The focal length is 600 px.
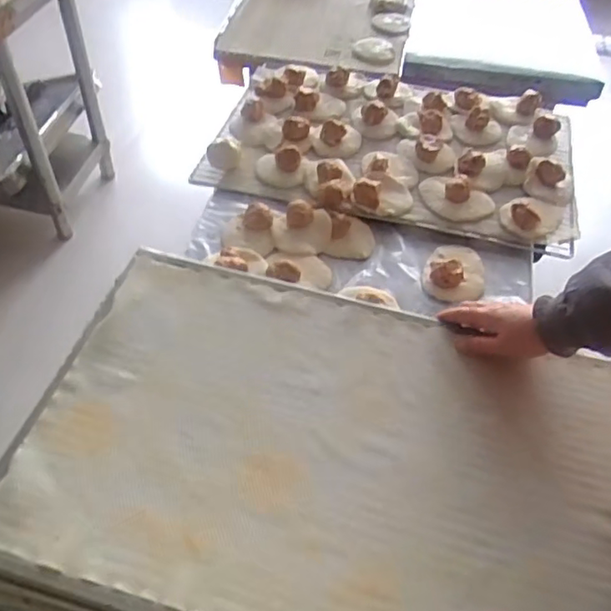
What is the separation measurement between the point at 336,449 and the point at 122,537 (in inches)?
8.52

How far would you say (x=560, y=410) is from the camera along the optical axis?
649 millimetres

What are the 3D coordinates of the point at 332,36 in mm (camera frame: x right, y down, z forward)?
(57, -569, 1272)

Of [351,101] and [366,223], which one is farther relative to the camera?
[351,101]

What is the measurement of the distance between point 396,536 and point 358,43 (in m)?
0.993

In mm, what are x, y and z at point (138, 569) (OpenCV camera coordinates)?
(-145, 228, 520)

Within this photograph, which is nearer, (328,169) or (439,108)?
(328,169)

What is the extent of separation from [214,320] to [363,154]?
449 millimetres

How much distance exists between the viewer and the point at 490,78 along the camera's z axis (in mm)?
1223

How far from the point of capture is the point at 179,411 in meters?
0.627

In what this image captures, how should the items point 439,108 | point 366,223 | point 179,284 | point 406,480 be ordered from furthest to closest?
point 439,108
point 366,223
point 179,284
point 406,480

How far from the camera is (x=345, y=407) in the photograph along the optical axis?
635mm

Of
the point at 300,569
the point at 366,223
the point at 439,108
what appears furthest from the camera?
the point at 439,108

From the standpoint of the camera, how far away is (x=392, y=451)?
0.607 metres

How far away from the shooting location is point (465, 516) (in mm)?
568

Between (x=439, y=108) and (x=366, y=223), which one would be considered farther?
(x=439, y=108)

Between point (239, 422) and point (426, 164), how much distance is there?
0.568 metres

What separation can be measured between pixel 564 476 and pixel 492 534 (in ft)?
0.327

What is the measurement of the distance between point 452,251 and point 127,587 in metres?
0.607

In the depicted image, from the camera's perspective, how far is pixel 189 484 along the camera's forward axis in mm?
578

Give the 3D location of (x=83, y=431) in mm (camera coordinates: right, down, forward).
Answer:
(-220, 126, 598)

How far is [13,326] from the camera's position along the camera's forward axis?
2001mm

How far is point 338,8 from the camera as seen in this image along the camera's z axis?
4.343ft
